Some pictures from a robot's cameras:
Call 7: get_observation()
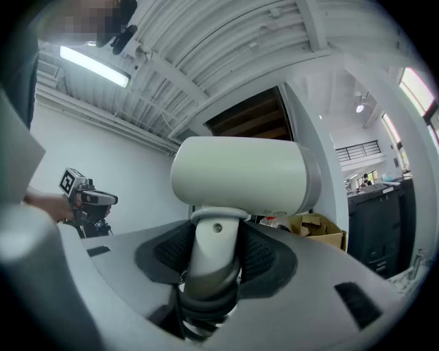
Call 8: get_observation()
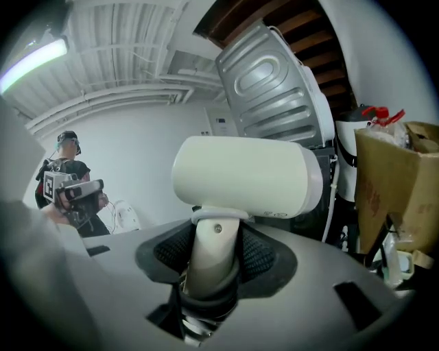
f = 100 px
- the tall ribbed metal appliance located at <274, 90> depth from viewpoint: 0.4 meters
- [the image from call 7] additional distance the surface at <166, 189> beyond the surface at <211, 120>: 0.4 meters
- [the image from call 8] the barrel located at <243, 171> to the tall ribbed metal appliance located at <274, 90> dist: 0.6 meters
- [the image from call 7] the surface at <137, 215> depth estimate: 1.7 meters
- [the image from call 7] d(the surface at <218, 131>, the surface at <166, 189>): 1.8 meters
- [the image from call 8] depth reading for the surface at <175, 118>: 1.9 meters
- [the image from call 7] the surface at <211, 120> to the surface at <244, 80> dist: 1.1 meters
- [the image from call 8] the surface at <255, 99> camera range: 0.5 meters
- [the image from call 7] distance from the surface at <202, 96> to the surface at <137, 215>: 2.5 meters
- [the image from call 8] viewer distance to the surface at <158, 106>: 1.7 meters
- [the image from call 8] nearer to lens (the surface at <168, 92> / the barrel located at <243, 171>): the barrel located at <243, 171>
